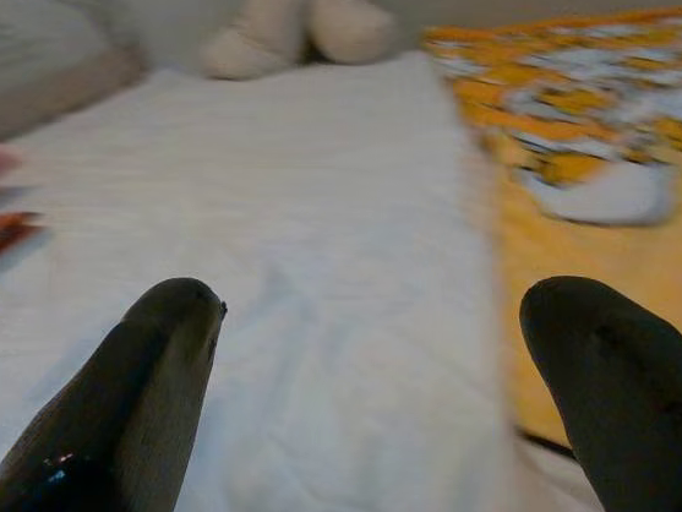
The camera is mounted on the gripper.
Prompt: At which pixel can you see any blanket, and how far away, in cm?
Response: 605,102, 61.7 cm

